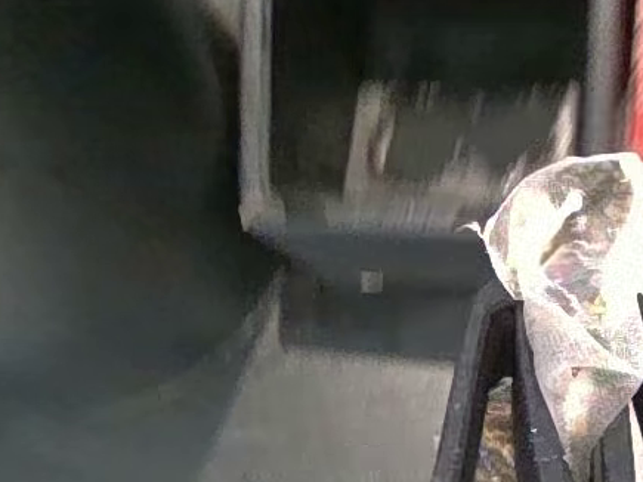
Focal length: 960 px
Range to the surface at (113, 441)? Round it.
around 28 cm
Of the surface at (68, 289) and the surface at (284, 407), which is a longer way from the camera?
the surface at (284, 407)
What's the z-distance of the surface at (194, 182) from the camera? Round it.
around 25 cm
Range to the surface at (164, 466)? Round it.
around 28 cm
